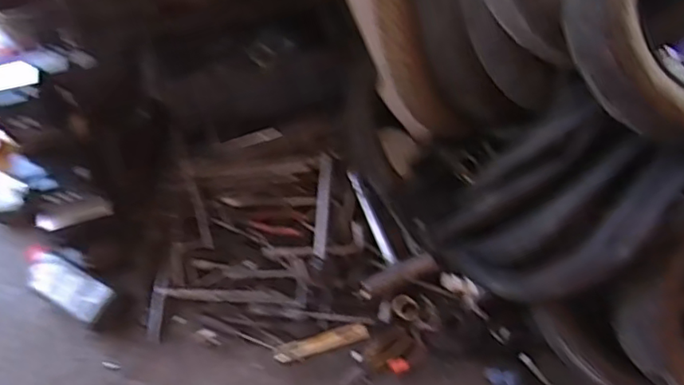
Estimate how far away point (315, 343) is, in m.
1.119
